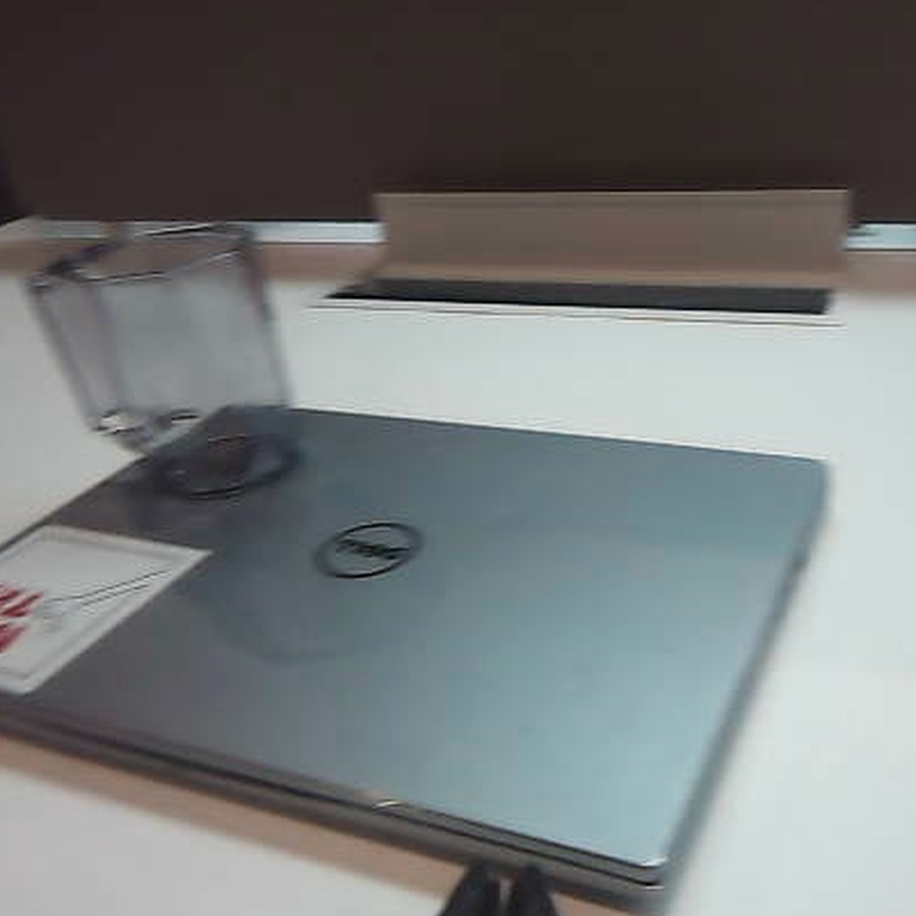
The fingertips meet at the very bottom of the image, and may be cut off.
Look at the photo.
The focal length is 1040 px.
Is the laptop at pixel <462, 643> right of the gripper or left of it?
That's left.
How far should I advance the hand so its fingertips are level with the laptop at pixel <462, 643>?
About 21.2 centimeters along the axis.
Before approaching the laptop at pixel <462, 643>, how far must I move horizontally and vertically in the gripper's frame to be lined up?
Move 4.4 centimeters left and 14.2 centimeters down.
